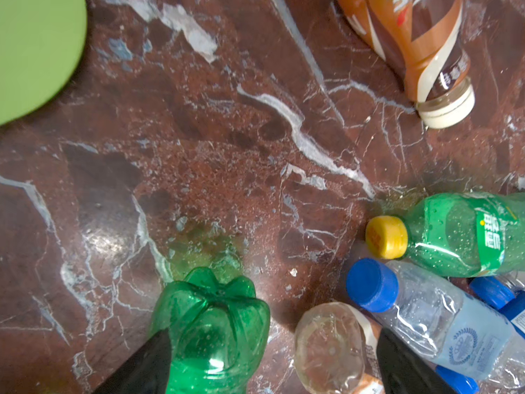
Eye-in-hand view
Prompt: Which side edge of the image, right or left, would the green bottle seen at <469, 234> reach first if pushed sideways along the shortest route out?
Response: right

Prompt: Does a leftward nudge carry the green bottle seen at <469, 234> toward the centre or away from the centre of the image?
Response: toward the centre

